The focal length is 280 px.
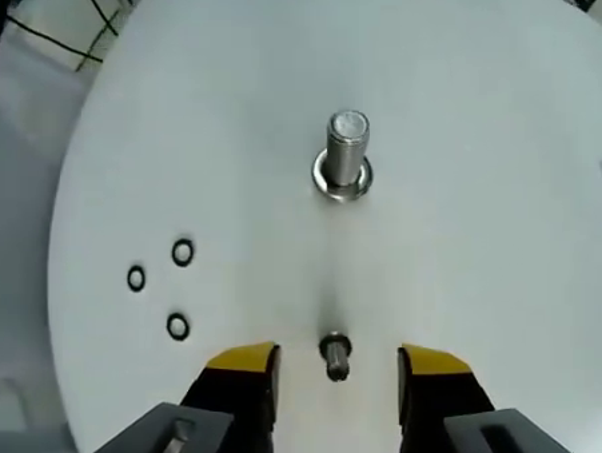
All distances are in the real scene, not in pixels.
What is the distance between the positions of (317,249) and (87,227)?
19.7 cm

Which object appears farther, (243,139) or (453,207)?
(243,139)

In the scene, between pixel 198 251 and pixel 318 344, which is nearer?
pixel 318 344

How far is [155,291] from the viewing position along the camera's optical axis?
17.6 centimetres

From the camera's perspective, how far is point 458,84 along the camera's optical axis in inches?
7.80

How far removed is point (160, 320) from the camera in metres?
0.171

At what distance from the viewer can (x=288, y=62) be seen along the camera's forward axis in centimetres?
21.5

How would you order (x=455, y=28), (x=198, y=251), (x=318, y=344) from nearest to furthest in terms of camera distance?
1. (x=318, y=344)
2. (x=198, y=251)
3. (x=455, y=28)

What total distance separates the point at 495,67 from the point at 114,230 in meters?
0.381

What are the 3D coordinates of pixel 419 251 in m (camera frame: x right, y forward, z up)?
(0.075, 0.168, -0.016)

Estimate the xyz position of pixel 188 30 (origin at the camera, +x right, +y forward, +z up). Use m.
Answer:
(-0.131, 0.244, 0.217)

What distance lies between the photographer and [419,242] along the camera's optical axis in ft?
0.556

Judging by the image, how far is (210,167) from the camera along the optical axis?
0.195 meters

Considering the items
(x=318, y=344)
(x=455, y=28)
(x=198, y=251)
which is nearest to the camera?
(x=318, y=344)

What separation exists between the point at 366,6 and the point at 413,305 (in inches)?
11.68

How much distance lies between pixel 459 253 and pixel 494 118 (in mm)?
128

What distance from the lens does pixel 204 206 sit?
18.8 centimetres

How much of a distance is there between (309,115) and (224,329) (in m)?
0.159

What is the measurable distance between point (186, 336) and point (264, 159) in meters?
0.131

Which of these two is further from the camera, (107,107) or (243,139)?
(107,107)

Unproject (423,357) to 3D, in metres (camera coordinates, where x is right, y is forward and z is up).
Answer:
(0.042, 0.084, -0.046)

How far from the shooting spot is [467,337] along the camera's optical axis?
15.1 centimetres

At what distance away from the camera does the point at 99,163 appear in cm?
20.9
